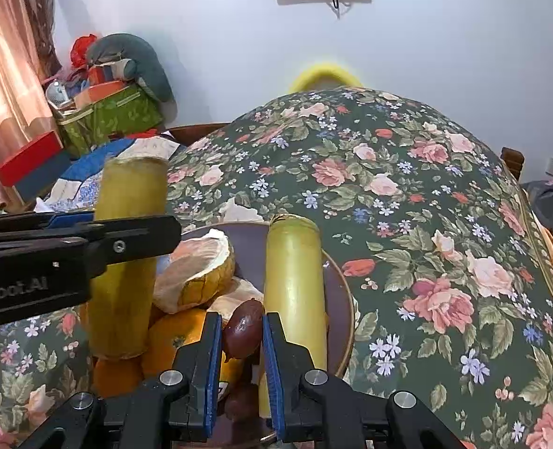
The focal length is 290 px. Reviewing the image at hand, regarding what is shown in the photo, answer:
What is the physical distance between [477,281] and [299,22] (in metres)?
1.293

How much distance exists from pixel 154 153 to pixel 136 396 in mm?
939

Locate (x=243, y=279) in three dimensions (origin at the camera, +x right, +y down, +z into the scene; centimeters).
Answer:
(-2.4, 4.0, 21.0)

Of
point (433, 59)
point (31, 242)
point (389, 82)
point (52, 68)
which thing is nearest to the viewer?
point (31, 242)

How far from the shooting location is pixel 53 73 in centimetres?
132.4

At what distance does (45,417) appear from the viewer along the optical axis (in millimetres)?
129

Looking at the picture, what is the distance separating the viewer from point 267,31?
1.150m

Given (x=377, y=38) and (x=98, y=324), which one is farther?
(x=377, y=38)

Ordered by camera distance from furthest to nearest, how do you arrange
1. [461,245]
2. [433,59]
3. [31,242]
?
[433,59] > [461,245] > [31,242]

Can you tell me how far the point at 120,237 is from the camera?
99mm

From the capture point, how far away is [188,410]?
6.0 centimetres

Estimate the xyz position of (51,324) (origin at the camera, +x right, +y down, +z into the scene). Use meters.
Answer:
(-0.205, 0.088, 0.197)

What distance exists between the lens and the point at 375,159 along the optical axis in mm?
378

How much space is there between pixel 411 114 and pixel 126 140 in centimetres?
94.7

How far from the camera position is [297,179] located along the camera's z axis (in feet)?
1.155

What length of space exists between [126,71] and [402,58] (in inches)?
53.47

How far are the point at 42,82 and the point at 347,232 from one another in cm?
201.5

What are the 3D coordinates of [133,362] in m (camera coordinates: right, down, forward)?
(-0.082, 0.080, 0.140)

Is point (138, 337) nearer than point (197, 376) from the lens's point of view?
No

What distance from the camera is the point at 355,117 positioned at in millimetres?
449

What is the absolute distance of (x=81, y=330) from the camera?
0.635ft

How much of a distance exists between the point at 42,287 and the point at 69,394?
177 mm

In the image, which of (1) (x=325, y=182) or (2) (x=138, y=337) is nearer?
(2) (x=138, y=337)
